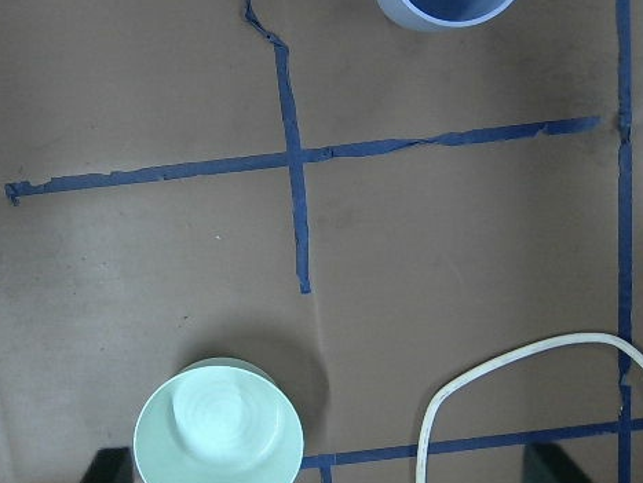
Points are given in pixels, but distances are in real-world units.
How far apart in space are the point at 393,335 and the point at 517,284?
0.100 meters

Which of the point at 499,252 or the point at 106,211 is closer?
the point at 106,211

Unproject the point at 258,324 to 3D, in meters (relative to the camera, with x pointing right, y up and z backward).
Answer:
(-0.048, -0.062, -0.478)

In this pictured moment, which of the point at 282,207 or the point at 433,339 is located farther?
the point at 433,339

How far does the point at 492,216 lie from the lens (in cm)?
47.5

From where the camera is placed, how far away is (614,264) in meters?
0.491

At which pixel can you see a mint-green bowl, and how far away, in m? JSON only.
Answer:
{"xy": [218, 442], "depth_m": 0.492}

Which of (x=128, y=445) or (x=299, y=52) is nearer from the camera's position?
(x=299, y=52)

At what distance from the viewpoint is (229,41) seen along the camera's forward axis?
432 millimetres

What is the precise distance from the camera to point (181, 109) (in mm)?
439

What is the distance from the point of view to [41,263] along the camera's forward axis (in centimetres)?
45.4

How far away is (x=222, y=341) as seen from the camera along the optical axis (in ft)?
1.570

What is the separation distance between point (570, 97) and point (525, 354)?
194 mm

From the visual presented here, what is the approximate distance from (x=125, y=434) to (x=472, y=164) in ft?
1.089

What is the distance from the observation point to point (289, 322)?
18.88 inches

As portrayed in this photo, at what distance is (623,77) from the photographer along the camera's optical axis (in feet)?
1.513

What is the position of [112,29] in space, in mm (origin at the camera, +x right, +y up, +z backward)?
(-143, 145, -423)

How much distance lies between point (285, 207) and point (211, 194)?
54mm
